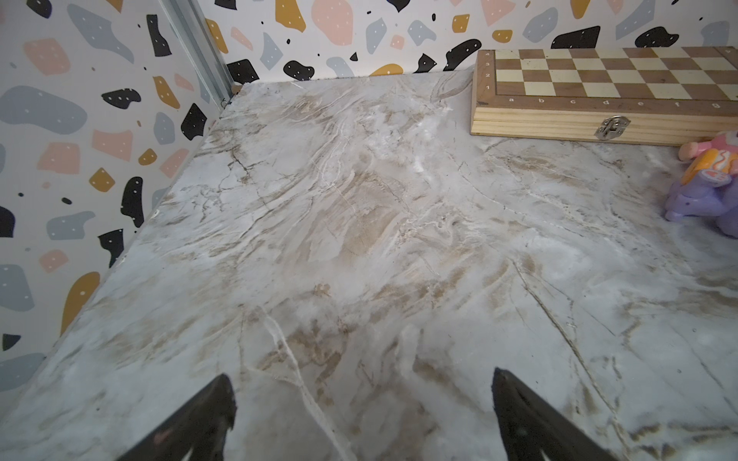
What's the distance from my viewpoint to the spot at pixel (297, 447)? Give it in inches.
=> 5.5
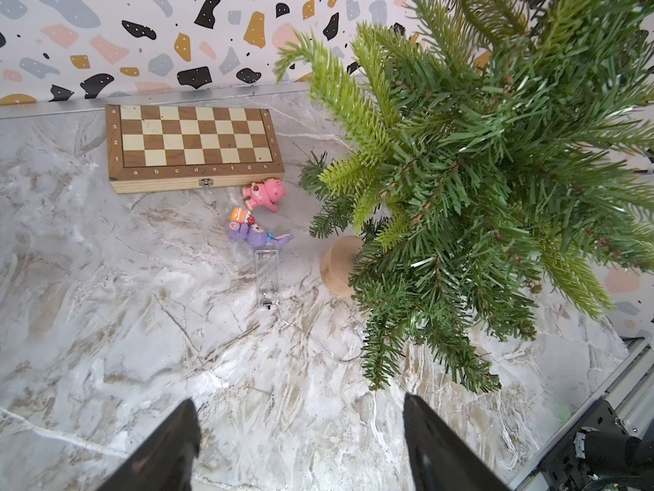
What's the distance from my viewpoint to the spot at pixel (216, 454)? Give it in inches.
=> 11.6
